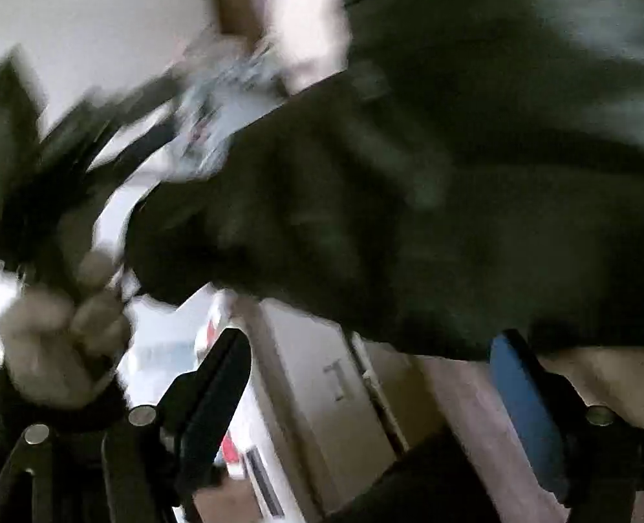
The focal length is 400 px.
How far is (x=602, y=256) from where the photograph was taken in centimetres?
11.1

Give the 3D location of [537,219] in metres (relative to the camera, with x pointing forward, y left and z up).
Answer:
(0.129, -0.077, 0.014)

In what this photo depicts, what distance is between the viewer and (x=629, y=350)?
114 millimetres

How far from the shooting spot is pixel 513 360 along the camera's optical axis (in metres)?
0.10

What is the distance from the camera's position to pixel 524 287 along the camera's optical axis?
0.13 m

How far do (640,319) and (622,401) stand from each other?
38 millimetres

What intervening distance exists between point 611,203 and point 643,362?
0.06 meters

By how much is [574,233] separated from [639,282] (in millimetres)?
29

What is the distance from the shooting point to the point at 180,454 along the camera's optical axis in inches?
2.89

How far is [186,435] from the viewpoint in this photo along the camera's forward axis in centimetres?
7.7

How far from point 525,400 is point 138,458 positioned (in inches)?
3.48

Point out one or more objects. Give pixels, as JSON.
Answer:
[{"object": "jacket", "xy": [553, 100]}]

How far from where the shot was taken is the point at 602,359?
0.12m

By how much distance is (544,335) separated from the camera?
0.439 feet

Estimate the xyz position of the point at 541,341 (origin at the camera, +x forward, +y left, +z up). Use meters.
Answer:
(0.136, -0.083, -0.032)
